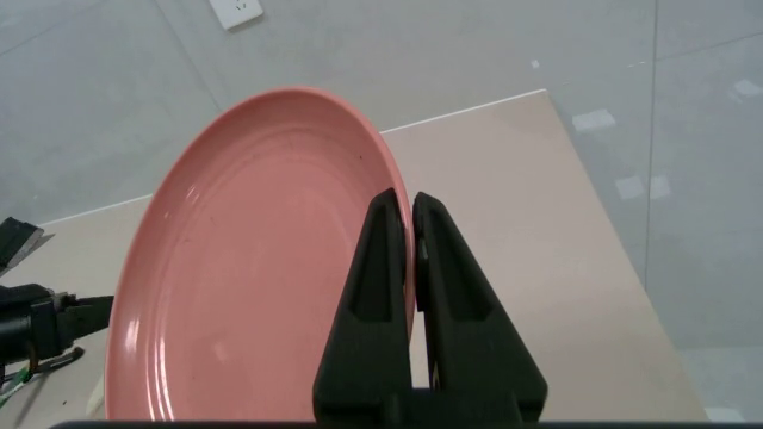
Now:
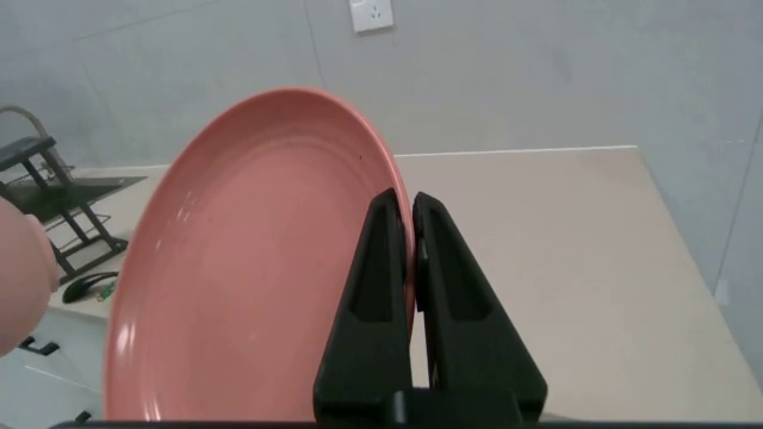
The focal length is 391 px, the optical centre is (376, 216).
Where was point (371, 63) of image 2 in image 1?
[254, 60]
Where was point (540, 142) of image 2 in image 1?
[452, 105]
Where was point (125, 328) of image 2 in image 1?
moved
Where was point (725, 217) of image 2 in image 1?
[645, 140]
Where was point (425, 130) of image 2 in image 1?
hidden
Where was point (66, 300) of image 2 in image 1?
out of view
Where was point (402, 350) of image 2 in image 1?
on the gripper
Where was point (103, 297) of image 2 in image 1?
[0, 404]
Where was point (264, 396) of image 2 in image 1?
moved
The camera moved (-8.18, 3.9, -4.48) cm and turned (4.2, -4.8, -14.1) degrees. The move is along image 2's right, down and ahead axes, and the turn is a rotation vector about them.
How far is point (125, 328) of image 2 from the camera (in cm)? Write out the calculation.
Match in image 1: it moved, so can't triangulate
Estimated depth ≈ 17.2 cm
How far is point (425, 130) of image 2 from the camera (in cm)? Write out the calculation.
Match in image 1: hidden, so can't triangulate
Estimated depth ≈ 81.7 cm
